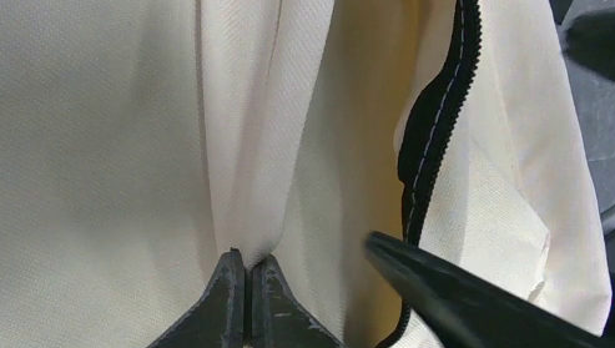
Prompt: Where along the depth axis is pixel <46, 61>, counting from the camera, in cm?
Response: 12.9

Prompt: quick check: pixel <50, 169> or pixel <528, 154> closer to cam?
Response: pixel <50, 169>

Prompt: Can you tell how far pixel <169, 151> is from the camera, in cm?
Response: 14.9

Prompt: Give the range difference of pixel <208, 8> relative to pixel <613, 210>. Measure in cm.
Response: -33.4

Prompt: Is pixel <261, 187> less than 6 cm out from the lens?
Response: No

